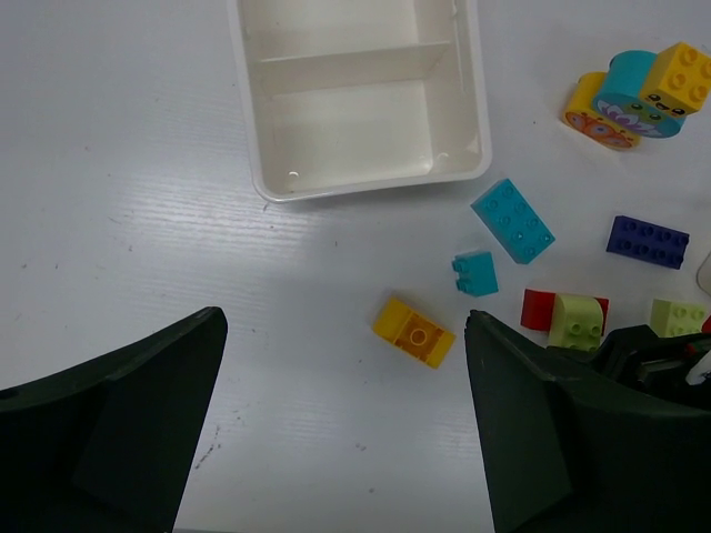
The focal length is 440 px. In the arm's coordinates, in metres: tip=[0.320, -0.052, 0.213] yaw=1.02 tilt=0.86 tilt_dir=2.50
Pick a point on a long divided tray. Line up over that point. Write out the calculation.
Long divided tray: at (367, 187)
Going straight down, the gripper lands at: (322, 283)
Offset right in the image: about 0.024 m
Offset up in the image: about 0.063 m
Image right, in the arm's axes = (cos(yaw), sin(yaw)) = (cos(1.02), sin(1.02)) = (0.523, 0.852)
Image up, in the arm's axes = (-sin(yaw), cos(yaw)) = (-0.852, 0.523)
Move = offset right * image right + offset up * image up = 0.024 * (0.523, 0.852) + 0.063 * (-0.852, 0.523) = (-0.041, 0.053) m
Target = tip + move = (0.320, -0.052) + (-0.041, 0.053) = (0.279, 0.001) m
Distance to move = sqrt((-0.041)^2 + 0.053^2) = 0.067 m
Already lined up (within 0.02 m)? 0.067 >= 0.02, so no
